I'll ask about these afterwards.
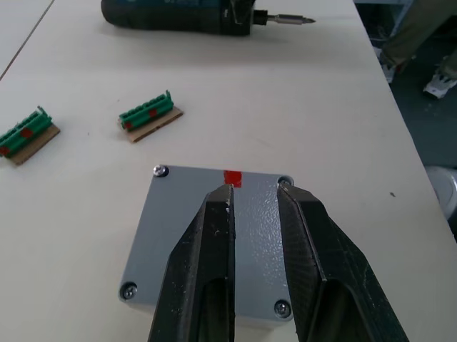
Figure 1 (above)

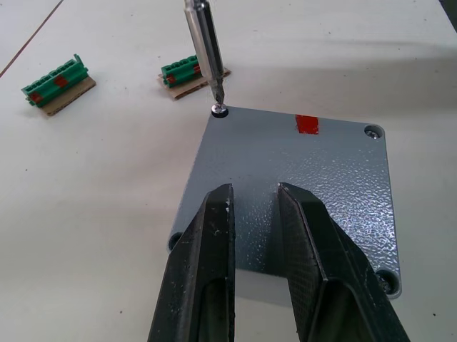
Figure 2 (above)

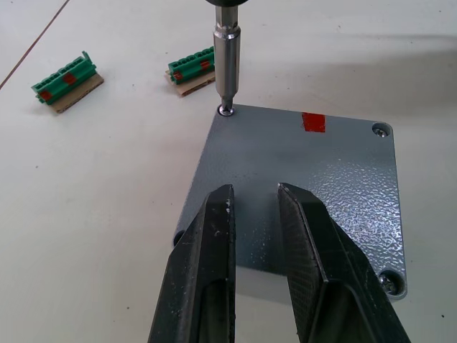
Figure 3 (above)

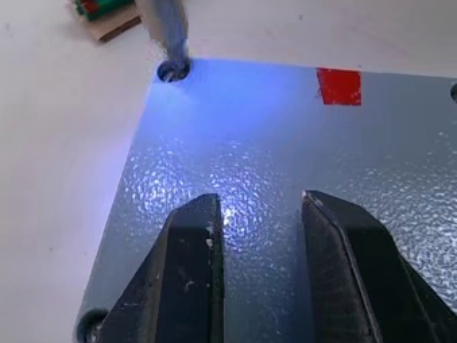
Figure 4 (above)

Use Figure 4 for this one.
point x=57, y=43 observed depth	21 cm
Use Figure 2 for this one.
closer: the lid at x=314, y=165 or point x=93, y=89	the lid at x=314, y=165
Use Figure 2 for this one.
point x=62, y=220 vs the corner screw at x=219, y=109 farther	point x=62, y=220
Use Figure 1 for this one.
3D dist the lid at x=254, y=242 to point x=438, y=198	16 cm
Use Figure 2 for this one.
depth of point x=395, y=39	24 cm
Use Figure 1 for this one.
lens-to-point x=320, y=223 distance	7 cm
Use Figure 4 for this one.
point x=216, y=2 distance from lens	22 cm
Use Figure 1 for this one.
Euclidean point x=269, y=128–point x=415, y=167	12 cm
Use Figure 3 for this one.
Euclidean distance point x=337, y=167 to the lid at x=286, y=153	2 cm
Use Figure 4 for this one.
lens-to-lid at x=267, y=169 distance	11 cm
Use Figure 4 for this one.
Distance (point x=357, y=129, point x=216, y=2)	13 cm
